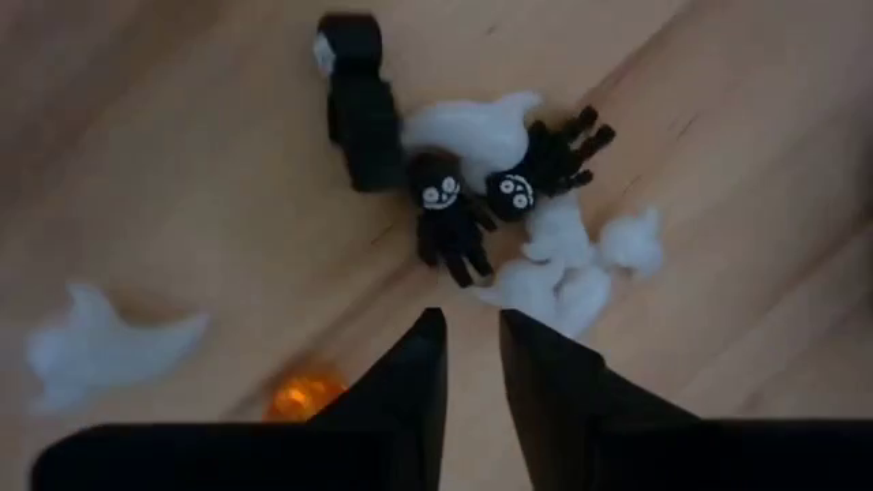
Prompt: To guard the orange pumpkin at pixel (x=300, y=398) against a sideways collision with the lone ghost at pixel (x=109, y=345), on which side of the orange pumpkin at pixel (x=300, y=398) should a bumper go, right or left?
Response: Left.

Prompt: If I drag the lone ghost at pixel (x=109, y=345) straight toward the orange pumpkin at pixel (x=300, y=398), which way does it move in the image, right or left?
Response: Right.

